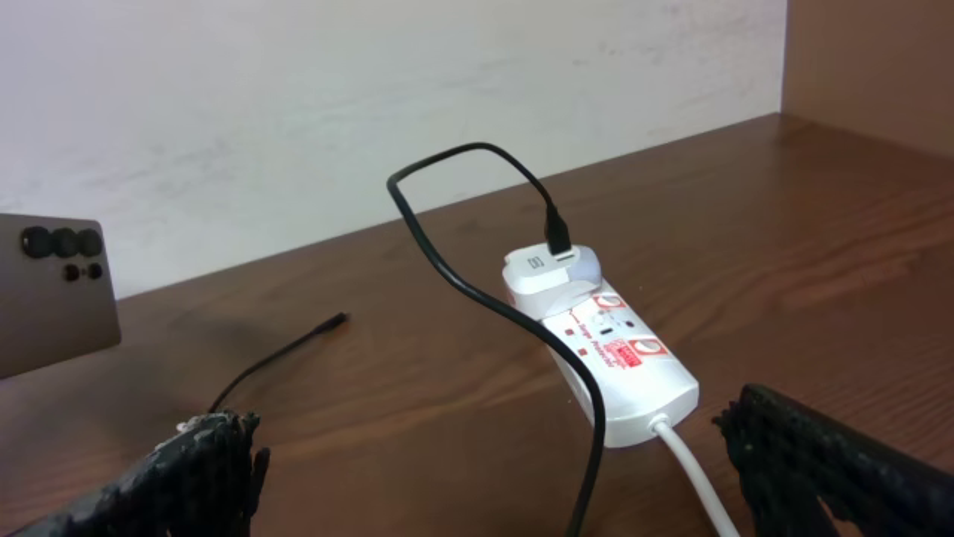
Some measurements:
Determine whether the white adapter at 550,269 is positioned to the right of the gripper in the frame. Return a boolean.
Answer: true
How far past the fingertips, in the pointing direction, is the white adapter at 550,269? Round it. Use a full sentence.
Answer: Moving straight along its axis, the tool tip reaches the level of the white adapter at 550,269 after 24 cm.
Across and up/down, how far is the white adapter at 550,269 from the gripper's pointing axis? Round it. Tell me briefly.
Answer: The gripper should go 5 cm right and 7 cm down.
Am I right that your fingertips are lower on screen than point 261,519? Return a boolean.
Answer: False.
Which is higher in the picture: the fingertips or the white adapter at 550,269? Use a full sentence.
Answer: In the picture, the white adapter at 550,269 appears higher than the fingertips.
